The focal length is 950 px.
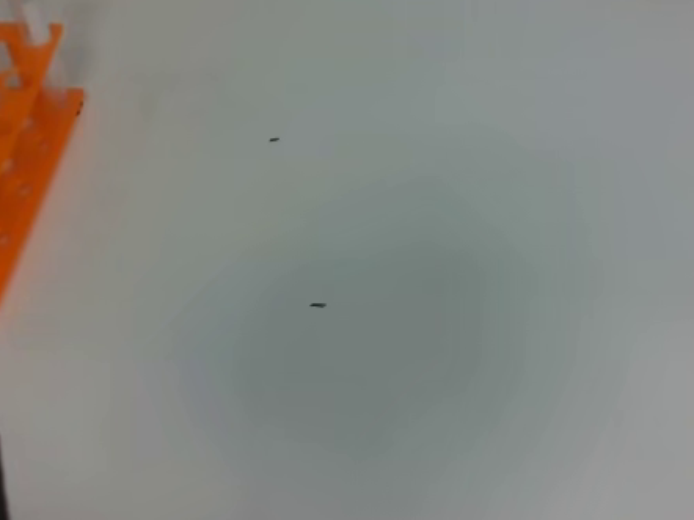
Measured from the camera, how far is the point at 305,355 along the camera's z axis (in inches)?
17.80

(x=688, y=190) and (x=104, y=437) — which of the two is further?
(x=688, y=190)

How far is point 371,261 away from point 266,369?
82 millimetres

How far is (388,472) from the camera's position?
41.3 centimetres

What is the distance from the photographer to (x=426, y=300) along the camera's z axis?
0.47 m

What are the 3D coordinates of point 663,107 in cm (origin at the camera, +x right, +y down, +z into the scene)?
(18.3, -8.8, 55.7)

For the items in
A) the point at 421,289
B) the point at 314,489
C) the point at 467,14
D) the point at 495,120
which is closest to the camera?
the point at 314,489

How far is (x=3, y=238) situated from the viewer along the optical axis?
0.49 metres

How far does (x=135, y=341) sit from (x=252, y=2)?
10.85 inches

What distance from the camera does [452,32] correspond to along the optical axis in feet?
1.99

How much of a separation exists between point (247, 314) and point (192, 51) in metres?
0.21

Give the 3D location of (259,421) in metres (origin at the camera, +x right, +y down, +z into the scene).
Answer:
(-0.039, 0.072, 0.430)

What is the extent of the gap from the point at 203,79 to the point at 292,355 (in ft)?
0.70

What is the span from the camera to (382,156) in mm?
537

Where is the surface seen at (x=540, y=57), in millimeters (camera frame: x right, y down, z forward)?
(119, -125, 589)

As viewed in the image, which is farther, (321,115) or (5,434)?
(321,115)

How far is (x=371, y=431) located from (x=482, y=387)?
56 millimetres

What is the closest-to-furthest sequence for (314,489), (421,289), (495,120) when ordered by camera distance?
(314,489) < (421,289) < (495,120)

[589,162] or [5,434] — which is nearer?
[5,434]

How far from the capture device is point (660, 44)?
0.59 meters

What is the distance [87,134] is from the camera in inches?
21.80

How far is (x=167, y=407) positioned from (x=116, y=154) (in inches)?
6.81

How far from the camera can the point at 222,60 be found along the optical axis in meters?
0.59
